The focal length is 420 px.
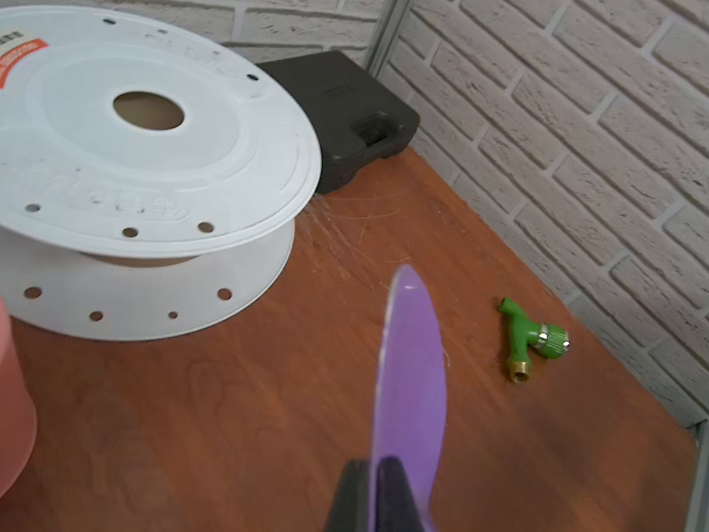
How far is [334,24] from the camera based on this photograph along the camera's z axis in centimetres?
63.8

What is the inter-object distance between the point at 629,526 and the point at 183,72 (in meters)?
0.605

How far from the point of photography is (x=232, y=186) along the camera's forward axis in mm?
336

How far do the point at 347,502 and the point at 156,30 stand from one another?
47.2cm

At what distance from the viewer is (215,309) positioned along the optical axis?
0.384 m

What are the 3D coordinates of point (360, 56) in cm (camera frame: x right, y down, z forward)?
(1.2, -35.0, 73.0)

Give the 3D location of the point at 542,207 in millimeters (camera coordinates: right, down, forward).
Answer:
(290, -85, 632)

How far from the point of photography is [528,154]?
62.1 cm

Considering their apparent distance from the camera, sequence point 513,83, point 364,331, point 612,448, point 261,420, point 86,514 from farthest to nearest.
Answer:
point 513,83 → point 612,448 → point 364,331 → point 261,420 → point 86,514

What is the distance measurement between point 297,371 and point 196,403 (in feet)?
0.278

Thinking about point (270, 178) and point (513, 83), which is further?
point (513, 83)

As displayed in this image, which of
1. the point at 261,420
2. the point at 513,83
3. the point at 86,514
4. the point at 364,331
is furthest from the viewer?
the point at 513,83

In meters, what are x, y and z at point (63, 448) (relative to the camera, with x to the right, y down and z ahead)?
(-0.189, 0.110, 0.293)

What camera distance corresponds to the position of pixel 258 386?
0.363m

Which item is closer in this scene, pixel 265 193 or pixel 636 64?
pixel 265 193

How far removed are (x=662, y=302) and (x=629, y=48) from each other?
1.037 ft

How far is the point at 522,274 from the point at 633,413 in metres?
0.205

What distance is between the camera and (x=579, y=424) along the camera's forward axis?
477 mm

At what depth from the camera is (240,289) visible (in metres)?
0.403

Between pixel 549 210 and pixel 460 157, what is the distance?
16.9cm

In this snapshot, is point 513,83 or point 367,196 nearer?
point 367,196

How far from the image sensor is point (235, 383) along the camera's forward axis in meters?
0.359

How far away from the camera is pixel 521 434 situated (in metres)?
0.438
